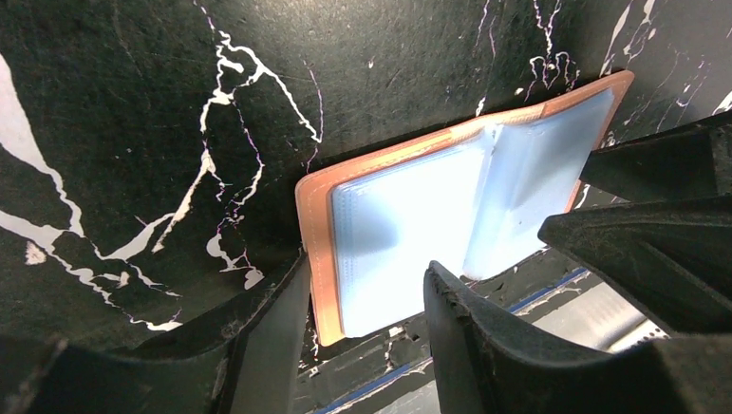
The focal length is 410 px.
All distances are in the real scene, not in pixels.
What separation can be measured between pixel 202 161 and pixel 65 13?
43mm

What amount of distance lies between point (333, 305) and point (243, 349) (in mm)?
104

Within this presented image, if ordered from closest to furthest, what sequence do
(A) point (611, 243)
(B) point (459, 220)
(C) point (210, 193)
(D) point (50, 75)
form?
(D) point (50, 75)
(C) point (210, 193)
(A) point (611, 243)
(B) point (459, 220)

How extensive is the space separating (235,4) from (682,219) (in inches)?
5.69

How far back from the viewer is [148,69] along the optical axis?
3.50 inches

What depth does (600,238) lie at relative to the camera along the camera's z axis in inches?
6.01

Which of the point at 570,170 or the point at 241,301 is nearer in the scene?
the point at 241,301

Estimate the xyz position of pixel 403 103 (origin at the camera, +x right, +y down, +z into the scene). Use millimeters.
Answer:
(12, -33, 130)

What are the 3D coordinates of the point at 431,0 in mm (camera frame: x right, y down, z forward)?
(18, -56, 111)

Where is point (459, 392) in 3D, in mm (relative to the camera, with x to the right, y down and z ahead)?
(20, 39, 84)

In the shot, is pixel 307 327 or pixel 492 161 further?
pixel 307 327

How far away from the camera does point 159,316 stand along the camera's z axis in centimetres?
13.9

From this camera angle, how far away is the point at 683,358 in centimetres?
3.1

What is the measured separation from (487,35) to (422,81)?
0.084ft

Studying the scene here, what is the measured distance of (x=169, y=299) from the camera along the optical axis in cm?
13.6

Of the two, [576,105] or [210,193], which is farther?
[576,105]

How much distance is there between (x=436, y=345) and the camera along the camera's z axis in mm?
114

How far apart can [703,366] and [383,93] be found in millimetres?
105

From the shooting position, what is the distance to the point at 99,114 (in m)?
0.09

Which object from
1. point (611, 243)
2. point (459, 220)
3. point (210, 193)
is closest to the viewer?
point (210, 193)

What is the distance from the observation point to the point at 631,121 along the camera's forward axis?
0.699 feet

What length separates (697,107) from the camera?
0.798ft

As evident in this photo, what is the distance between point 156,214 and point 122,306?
0.04 meters
